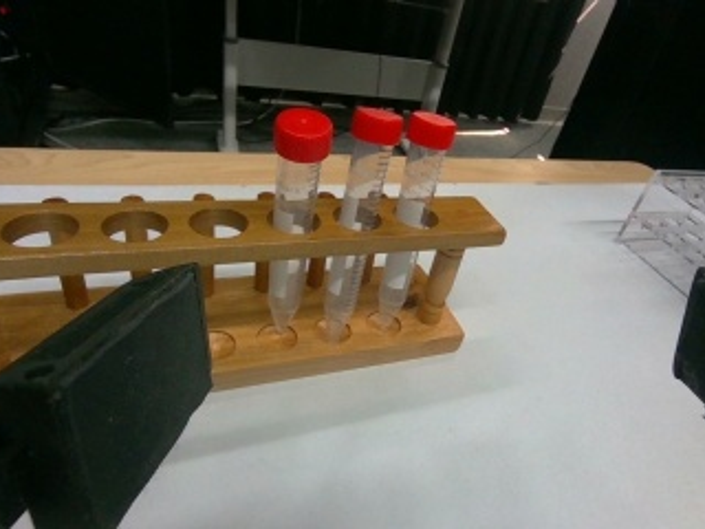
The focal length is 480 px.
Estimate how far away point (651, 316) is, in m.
0.361
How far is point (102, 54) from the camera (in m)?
1.491
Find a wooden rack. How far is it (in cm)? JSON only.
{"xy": [82, 241], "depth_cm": 16.7}
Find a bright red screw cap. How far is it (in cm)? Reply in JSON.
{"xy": [300, 126], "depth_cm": 17.1}
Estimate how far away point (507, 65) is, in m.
2.390
